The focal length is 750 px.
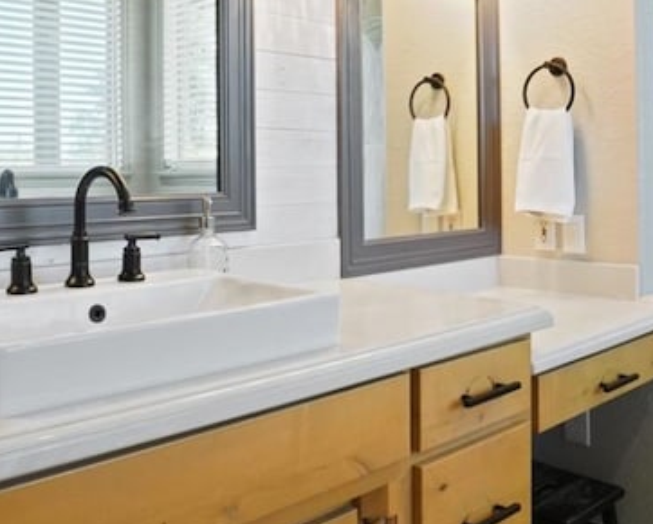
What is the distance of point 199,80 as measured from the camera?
1595mm

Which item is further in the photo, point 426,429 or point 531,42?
point 531,42

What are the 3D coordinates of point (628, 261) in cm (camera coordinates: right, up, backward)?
(82, 1, -205)

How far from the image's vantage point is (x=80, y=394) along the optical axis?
0.87 metres

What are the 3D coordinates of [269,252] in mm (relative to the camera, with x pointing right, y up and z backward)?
(-132, 25, -1738)

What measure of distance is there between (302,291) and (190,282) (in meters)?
0.26

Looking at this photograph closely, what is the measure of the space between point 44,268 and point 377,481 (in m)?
0.71

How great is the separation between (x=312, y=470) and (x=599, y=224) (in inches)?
53.8

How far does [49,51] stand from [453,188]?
3.98 ft

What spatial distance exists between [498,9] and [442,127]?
0.44 m

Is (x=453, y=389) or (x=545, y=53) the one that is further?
(x=545, y=53)

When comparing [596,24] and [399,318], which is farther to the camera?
[596,24]

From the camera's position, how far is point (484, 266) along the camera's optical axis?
2.28m

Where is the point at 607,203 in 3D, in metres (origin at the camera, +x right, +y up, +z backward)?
(0.78, 0.17, -2.09)

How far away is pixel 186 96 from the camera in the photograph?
5.19ft

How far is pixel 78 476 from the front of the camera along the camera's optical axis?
823 mm

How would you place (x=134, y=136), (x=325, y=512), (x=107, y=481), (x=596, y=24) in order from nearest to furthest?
(x=107, y=481)
(x=325, y=512)
(x=134, y=136)
(x=596, y=24)

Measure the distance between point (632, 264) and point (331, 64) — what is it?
974 mm

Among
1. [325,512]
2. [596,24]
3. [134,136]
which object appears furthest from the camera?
[596,24]

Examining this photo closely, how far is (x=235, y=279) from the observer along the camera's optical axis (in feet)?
4.54

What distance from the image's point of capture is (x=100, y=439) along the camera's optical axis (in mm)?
827

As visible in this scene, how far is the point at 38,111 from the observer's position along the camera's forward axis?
138 centimetres

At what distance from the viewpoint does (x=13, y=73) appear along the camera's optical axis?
4.44 feet
